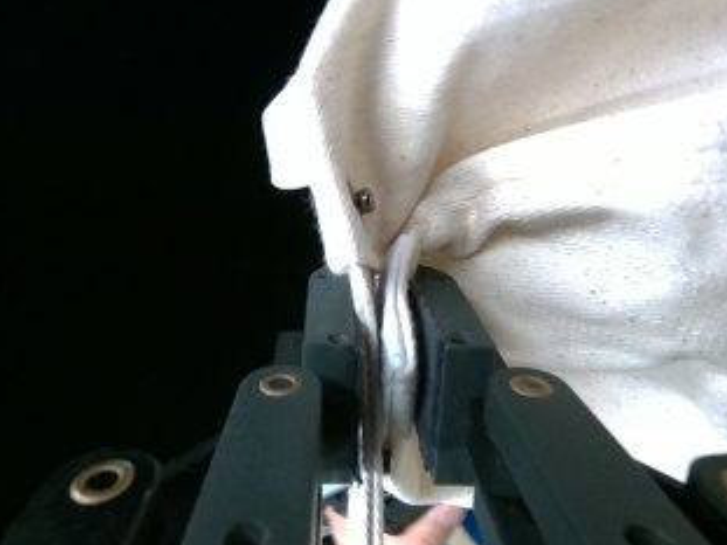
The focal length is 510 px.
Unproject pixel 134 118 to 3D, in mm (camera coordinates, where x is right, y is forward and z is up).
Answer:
(-455, 979, 306)

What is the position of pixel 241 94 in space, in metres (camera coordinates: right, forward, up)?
(-0.266, 1.095, 0.388)

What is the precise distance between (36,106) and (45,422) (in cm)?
63.1

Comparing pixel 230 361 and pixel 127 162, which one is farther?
pixel 230 361

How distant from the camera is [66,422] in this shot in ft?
3.402

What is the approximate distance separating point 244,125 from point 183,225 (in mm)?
260

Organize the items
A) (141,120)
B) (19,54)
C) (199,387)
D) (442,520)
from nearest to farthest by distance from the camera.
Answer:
(442,520) → (19,54) → (141,120) → (199,387)

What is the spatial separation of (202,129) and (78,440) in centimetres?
72.2

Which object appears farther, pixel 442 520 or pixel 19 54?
pixel 19 54

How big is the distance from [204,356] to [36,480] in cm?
42.7

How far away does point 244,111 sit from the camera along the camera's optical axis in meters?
1.105

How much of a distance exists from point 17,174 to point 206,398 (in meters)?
0.633

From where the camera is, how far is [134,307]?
1.060 m

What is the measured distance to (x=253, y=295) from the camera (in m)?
1.214

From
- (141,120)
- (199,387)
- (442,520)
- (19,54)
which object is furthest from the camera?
(199,387)

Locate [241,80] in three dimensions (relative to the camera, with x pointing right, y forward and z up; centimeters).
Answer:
(-26.5, 108.9, 41.7)

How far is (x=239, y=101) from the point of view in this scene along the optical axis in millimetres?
1096

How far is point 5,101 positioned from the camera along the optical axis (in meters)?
0.856

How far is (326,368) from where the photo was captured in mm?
82

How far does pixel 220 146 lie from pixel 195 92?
4.73 inches

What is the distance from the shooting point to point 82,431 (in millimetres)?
1060

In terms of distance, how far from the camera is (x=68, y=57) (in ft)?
2.938

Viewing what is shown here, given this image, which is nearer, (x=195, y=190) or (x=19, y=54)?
(x=19, y=54)
